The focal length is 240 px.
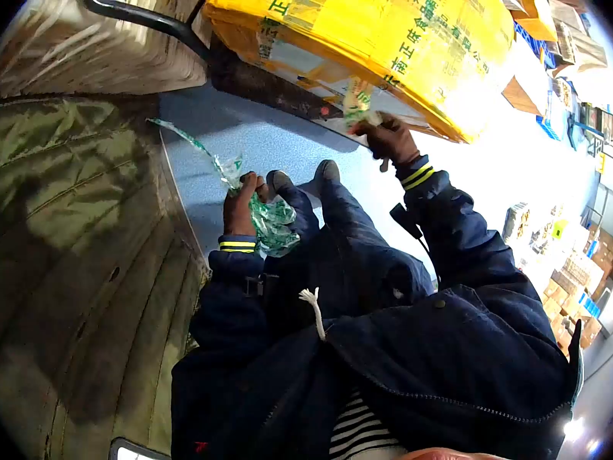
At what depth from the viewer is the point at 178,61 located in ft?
1.522

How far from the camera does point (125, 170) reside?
0.675m

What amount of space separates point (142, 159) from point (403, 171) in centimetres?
102.5

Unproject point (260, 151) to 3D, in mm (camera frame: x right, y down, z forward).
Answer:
(-222, -379, 1087)

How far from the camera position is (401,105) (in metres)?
0.377

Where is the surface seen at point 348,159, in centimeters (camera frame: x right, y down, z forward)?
(22.2, -37.1, 118.9)

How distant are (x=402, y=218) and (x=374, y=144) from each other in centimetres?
13.8

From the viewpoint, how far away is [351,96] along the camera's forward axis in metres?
0.345

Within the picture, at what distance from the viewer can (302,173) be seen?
1.188 meters

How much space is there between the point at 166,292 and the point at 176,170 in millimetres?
609

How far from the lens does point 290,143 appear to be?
109.9 cm

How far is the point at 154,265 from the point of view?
786 millimetres

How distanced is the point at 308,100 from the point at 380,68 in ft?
2.082

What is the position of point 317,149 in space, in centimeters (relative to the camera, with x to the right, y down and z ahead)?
(5.7, -40.3, 114.3)

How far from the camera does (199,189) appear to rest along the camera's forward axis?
43.95 inches

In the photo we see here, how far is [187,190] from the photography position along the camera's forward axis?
1099mm

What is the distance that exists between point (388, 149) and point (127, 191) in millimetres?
899
